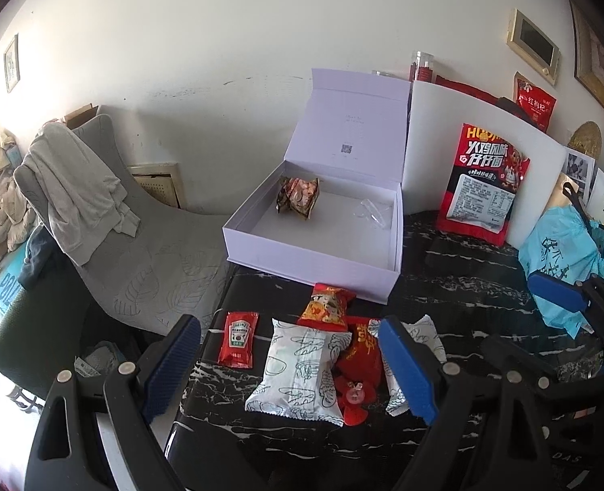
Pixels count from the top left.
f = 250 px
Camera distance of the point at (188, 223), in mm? 833 mm
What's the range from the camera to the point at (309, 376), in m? 0.186 m
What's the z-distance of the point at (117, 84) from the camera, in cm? 57.3 cm
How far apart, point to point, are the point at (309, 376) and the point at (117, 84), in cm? 105.2 cm
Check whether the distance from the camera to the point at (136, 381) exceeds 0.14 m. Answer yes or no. No
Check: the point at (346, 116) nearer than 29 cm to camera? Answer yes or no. No
